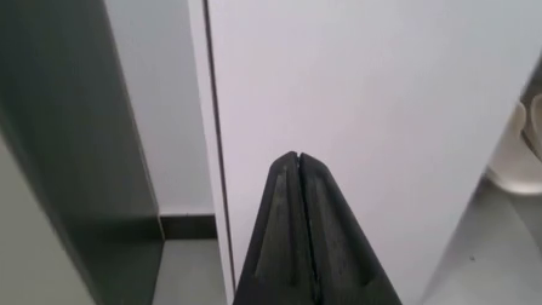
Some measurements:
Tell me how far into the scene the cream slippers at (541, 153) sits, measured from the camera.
0.46 m from the camera.
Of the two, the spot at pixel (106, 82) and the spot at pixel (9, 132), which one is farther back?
The spot at pixel (106, 82) is farther.
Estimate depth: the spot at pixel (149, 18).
The spot at pixel (149, 18) sits about 0.55 m away.
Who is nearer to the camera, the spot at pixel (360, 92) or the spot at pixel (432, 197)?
Going with the spot at pixel (360, 92).
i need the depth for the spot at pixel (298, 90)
Looks like 0.31 m.
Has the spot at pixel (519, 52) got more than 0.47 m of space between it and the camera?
No.
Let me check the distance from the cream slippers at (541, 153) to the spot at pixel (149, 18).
The distance is about 0.52 m.
